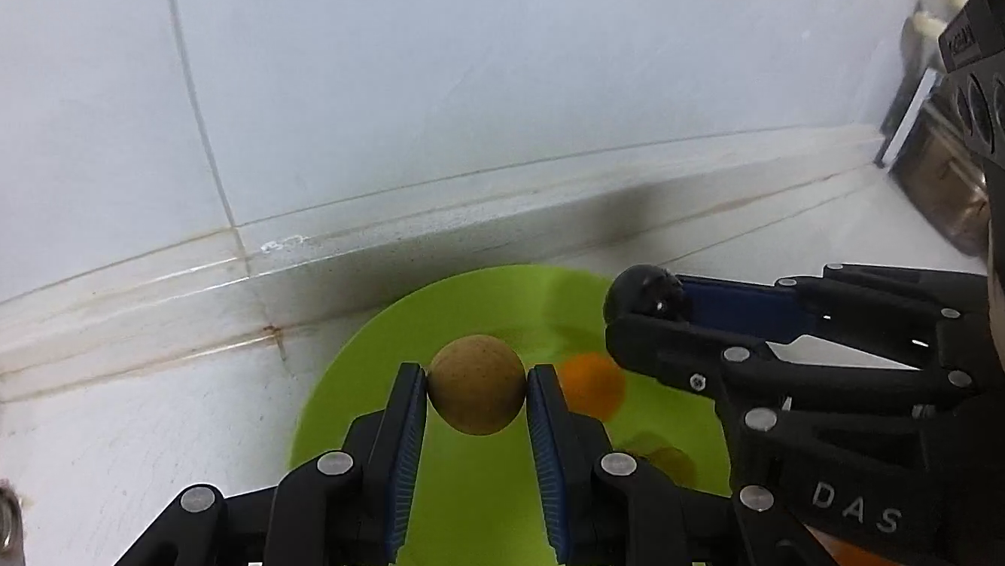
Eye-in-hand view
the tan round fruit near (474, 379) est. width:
2.5 centimeters
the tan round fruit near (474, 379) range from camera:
11.4 centimeters
